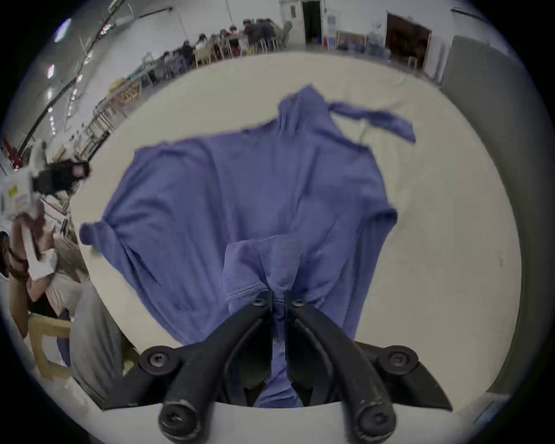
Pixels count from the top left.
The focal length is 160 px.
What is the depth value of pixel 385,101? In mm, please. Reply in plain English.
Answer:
I'd say 310 millimetres.
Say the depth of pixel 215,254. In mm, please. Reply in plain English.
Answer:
That's 194 millimetres.
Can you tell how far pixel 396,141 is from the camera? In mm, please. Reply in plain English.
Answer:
About 237 millimetres.
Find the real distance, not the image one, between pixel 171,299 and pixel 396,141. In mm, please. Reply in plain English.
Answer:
About 468 millimetres apart.
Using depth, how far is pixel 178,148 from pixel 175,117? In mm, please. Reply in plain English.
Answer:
That's roughly 231 millimetres.
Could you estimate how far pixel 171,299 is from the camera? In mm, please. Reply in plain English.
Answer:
That's 187 millimetres.
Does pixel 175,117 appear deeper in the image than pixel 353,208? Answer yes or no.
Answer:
yes
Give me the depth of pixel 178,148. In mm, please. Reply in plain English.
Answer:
286 millimetres from the camera.
